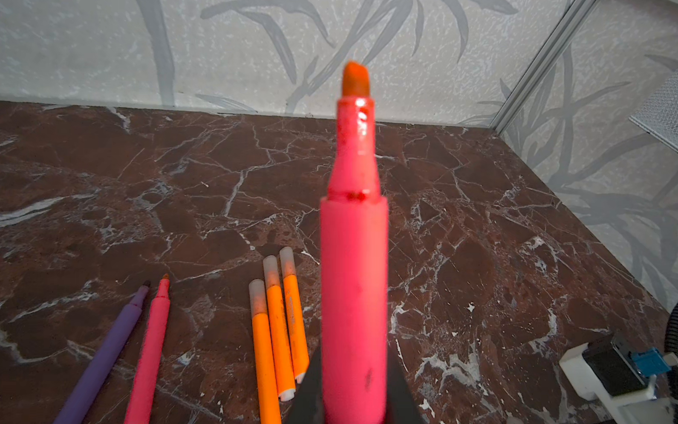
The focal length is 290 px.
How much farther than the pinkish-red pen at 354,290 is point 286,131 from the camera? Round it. Just about 44 centimeters.
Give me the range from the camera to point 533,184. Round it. Around 62 centimeters.
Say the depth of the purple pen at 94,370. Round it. Maybe 24 centimeters.
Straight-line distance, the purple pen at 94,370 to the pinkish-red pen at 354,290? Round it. Approximately 28 centimeters.
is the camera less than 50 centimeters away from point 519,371 yes
